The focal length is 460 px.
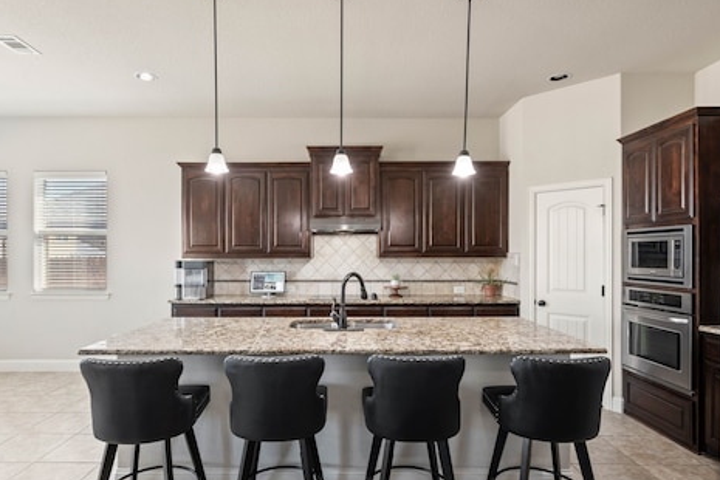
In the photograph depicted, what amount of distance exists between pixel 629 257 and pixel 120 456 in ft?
13.6

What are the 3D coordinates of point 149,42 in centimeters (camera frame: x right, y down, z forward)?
(-162, -151, 354)

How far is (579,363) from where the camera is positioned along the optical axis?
2.10m

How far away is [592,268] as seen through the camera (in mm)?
4395

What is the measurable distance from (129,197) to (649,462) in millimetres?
5588

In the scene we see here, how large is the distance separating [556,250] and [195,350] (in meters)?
3.71

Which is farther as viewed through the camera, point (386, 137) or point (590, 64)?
point (386, 137)

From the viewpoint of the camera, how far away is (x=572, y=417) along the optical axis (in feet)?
6.92

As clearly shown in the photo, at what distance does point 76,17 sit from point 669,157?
4.40 metres

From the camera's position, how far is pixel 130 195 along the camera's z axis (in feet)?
17.7

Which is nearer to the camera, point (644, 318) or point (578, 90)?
point (644, 318)

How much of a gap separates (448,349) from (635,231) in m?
2.53

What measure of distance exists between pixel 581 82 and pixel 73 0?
4.23m

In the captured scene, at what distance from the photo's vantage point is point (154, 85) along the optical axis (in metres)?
4.43

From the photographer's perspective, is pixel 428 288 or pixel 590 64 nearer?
pixel 590 64

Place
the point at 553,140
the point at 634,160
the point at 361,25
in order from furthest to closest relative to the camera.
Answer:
the point at 553,140, the point at 634,160, the point at 361,25

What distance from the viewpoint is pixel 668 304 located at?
3571mm

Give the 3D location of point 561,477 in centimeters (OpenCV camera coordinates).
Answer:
(117, 138, 267)

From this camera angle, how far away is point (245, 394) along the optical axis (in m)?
2.08

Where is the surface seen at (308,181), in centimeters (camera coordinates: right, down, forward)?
(-58, -64, 517)

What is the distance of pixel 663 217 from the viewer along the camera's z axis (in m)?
3.67

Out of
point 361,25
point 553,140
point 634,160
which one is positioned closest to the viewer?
point 361,25

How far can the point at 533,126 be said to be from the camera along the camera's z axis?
192 inches
